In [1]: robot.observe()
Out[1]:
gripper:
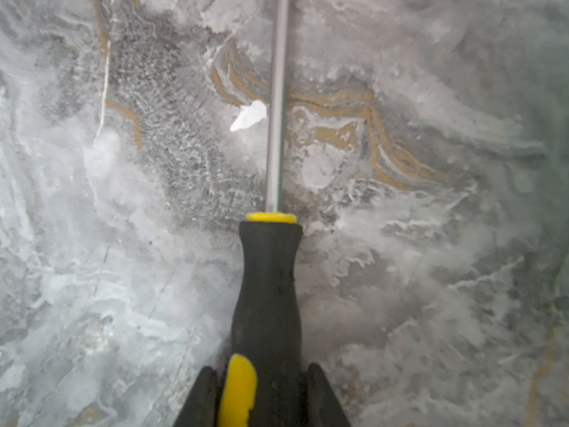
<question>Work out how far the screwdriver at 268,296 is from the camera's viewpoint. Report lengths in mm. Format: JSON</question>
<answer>{"estimate_mm": 85}</answer>
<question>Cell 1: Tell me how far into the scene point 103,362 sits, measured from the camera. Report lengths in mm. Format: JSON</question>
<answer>{"estimate_mm": 102}</answer>
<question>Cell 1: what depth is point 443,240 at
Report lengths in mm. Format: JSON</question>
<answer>{"estimate_mm": 100}</answer>
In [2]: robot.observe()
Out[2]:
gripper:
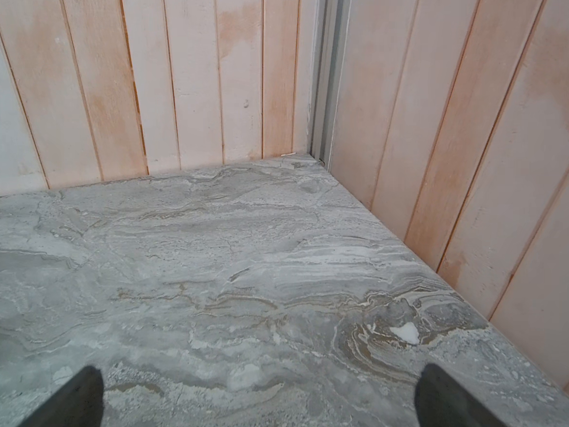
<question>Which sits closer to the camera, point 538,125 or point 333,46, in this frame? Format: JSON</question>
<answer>{"estimate": "point 538,125"}</answer>
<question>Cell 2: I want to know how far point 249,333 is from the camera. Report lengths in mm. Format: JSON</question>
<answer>{"estimate_mm": 257}</answer>
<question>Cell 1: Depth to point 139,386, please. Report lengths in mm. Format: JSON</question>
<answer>{"estimate_mm": 102}</answer>
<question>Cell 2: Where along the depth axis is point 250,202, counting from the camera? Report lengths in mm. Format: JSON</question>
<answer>{"estimate_mm": 410}</answer>
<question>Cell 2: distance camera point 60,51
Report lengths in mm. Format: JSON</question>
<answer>{"estimate_mm": 368}</answer>
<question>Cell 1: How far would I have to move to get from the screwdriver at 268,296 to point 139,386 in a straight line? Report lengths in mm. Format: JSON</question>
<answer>{"estimate_mm": 55}</answer>
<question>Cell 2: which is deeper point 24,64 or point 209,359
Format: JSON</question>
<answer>{"estimate": "point 24,64"}</answer>
